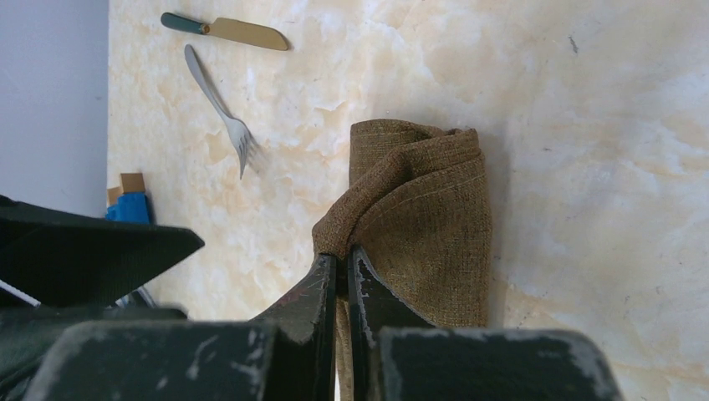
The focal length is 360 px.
Point (119,93) is how far from the camera, in meters?
Approximately 0.487 meters.

Roughly how far is the fork @ (235,128) from the knife @ (226,31) in the actual scene, in meters?
Approximately 0.077 meters.

The knife @ (226,31) and point (196,112): which of them is farther from the lens?
Point (196,112).

Which is more close to camera, the fork @ (235,128) or point (421,134)?
Point (421,134).

is the camera less than 0.08 meters away from point (655,314)
Nope.

Taking depth into account, what's the distance between point (23,377) and point (119,93), in meters?
Approximately 0.475 meters.

Range to point (468,177), in meters?
Approximately 0.142 meters.

